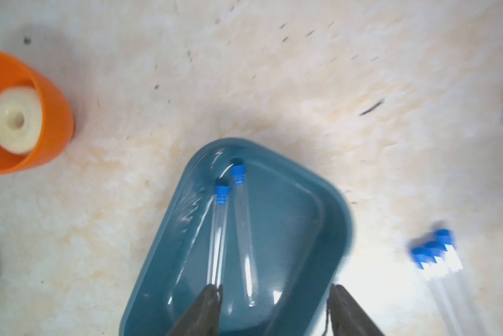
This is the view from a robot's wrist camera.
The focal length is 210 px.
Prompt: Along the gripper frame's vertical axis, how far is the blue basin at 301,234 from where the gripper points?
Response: 77 millimeters down.

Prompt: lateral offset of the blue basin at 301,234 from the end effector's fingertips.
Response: 38 millimeters to the right.

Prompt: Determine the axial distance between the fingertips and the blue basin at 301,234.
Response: 121 millimeters.

